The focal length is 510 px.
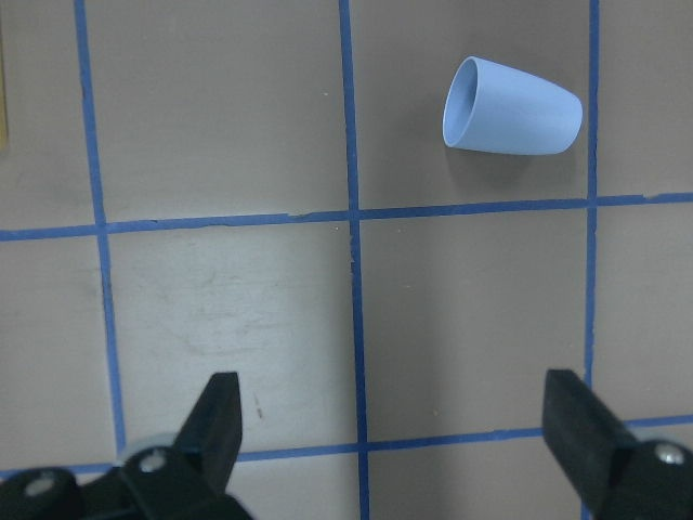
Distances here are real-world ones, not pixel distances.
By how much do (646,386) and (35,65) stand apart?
0.679 metres

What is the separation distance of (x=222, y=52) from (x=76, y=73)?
133 mm

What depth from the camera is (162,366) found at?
0.497 metres

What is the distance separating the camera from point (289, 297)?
0.497m

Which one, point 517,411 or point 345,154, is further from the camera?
point 517,411

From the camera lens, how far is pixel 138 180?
1.552 ft

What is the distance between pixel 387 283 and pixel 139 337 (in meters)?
0.247

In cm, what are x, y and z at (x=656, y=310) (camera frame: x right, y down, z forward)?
(31.4, 5.4, 52.6)

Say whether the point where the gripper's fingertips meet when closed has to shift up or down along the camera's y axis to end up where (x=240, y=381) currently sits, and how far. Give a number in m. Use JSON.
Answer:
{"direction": "down", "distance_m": 0.085}

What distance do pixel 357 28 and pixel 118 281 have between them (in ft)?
1.076

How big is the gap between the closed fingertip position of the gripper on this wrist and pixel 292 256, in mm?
343

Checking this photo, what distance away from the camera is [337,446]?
52.0 centimetres

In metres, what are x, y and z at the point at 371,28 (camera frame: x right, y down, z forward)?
(0.016, -0.213, 0.471)

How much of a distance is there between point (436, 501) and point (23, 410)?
427 millimetres

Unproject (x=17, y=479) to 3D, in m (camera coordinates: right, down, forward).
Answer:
(-0.062, 0.041, 0.092)

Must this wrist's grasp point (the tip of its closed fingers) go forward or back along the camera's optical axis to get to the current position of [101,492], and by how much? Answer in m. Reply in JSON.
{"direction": "back", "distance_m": 0.061}

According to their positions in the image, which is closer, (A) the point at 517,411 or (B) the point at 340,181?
(B) the point at 340,181

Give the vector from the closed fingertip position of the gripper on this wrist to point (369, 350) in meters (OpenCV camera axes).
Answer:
(0.003, 0.054, 0.350)

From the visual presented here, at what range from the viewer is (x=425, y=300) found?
0.507 metres

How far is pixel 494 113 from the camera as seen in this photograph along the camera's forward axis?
16.44 inches

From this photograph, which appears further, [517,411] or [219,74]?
[517,411]

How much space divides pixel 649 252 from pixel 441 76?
0.278 m

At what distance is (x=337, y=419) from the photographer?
1.693ft

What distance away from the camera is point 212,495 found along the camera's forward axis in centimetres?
8.2

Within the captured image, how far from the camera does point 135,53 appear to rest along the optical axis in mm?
459
